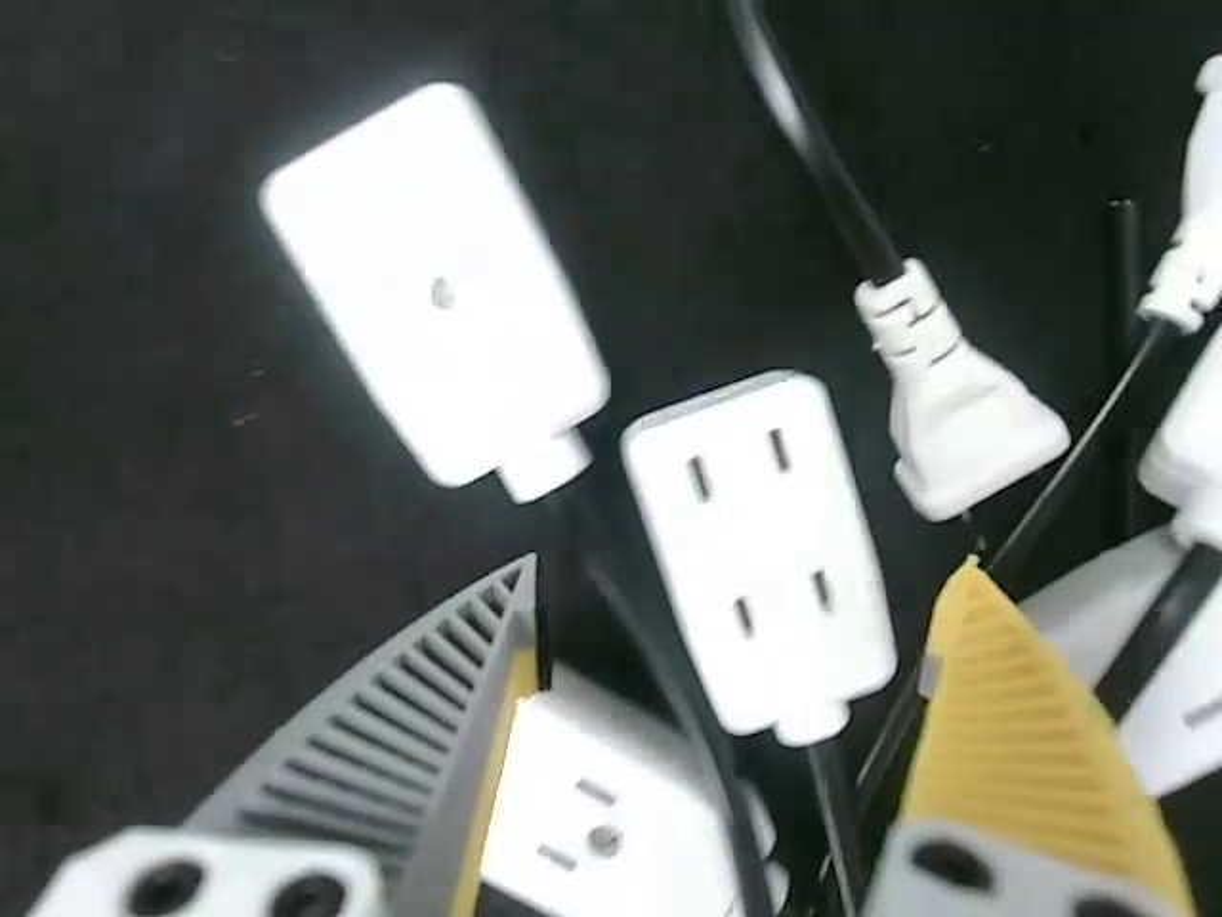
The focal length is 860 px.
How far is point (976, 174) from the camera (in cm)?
12.4
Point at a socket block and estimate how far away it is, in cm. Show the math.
Position in the image: (764, 554)
Edges: (712, 390), (828, 738)
Size in the image = √((828 − 712)² + (738 − 390)²) = 367 px
Real size ≈ 5.1 cm
Distance = focal length × real size / size in the image = 860 × 5.1 / 367 = 12.0 cm
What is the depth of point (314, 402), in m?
0.124
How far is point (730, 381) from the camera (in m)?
0.128
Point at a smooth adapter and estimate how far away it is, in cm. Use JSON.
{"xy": [430, 287], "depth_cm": 10.8}
